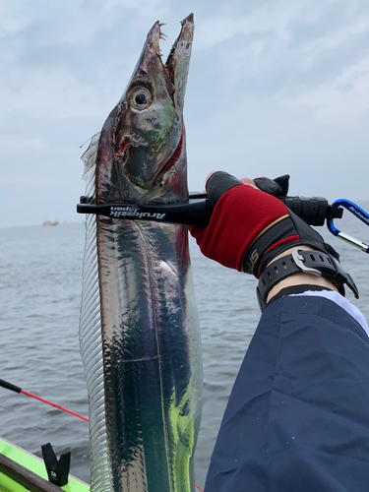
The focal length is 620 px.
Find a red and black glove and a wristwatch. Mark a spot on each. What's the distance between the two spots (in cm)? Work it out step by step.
Red and black glove: at (251, 223), depth ≈ 59.6 cm
Wristwatch: at (305, 266), depth ≈ 53.0 cm
Gap in the image plane ≈ 5.5 cm
Depth gap = 59.6 - 53.0 = 6.6 cm
Distance = √(gap in the image plane² + depth gap²) = √(5.5² + 6.6²) = 8.6 cm
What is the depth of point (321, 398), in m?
0.422
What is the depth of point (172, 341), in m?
0.643
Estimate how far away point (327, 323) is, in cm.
46.4
